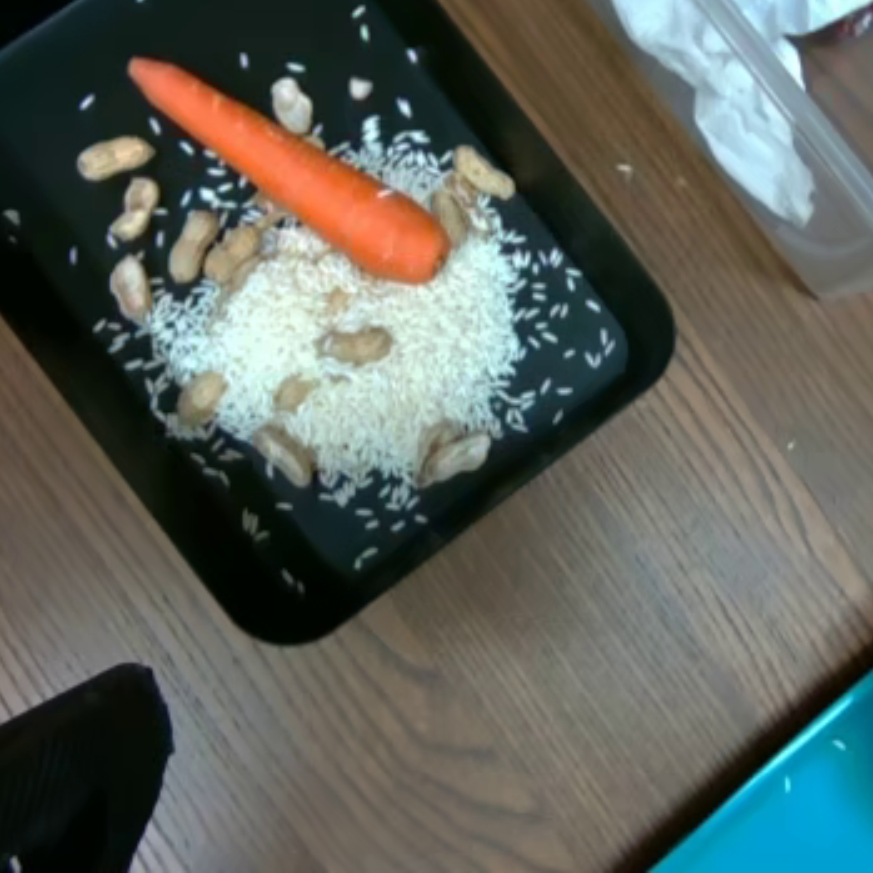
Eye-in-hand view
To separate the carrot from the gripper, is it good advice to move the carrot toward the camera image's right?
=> No.
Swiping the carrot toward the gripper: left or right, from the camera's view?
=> Right.
